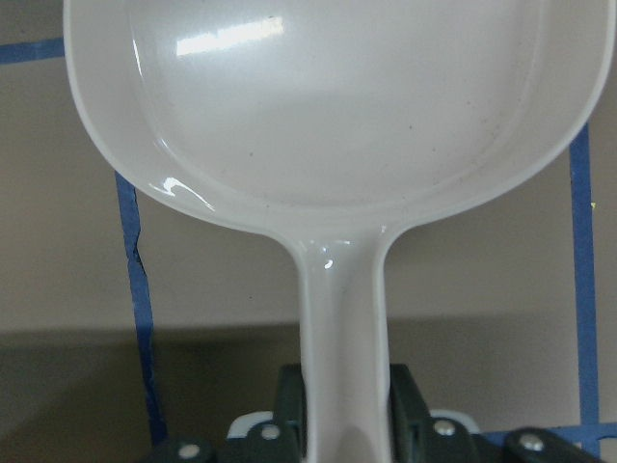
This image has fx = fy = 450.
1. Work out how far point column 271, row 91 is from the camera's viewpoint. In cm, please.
22.6 centimetres.
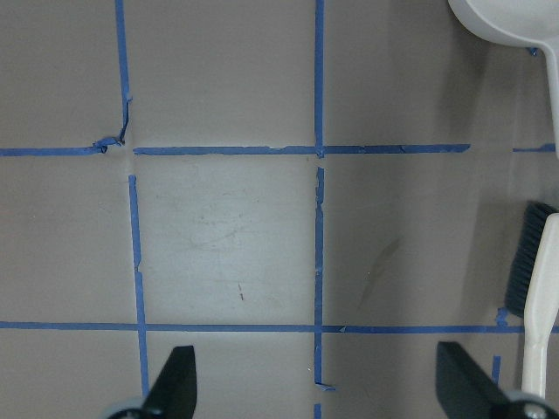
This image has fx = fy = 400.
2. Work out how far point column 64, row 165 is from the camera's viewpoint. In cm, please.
51.8 centimetres.
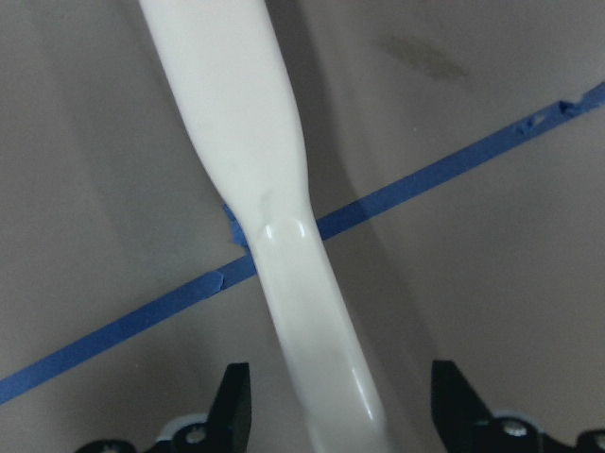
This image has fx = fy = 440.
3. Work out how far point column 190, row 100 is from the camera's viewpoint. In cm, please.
14.3 centimetres.
